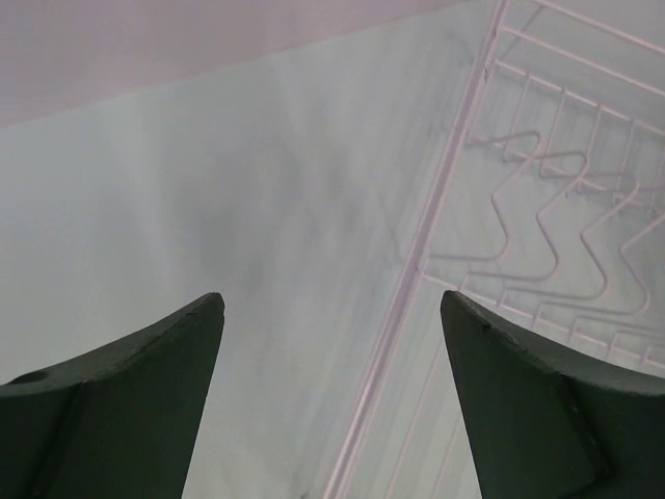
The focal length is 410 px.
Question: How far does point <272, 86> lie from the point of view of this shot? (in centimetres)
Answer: 30 centimetres.

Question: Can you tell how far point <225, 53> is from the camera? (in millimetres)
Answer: 295 millimetres.

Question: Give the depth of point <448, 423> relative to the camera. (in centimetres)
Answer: 29 centimetres.

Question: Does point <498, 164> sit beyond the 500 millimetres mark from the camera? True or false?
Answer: False.

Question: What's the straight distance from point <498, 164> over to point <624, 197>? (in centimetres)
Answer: 11 centimetres.

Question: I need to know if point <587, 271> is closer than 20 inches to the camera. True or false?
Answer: True.

